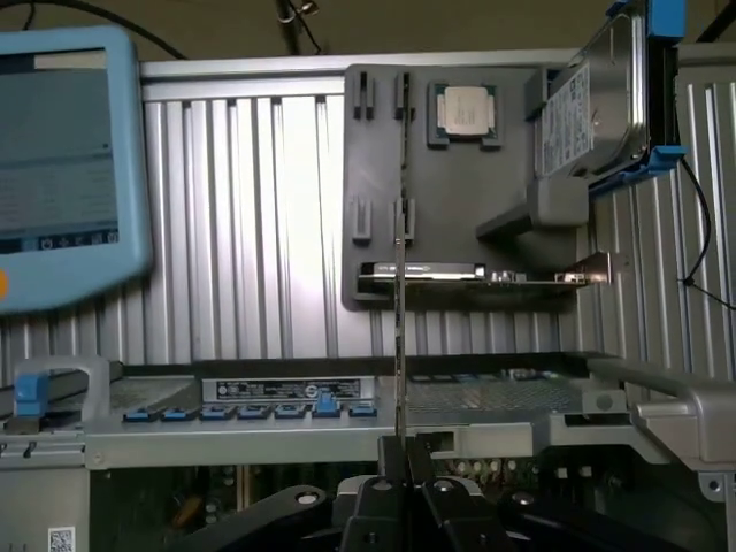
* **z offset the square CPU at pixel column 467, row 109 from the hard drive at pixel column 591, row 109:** 0.088 metres
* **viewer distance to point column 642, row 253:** 0.409 metres
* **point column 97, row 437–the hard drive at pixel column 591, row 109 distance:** 0.349 metres
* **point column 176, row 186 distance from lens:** 0.398 metres
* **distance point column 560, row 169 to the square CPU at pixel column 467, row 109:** 0.098 metres
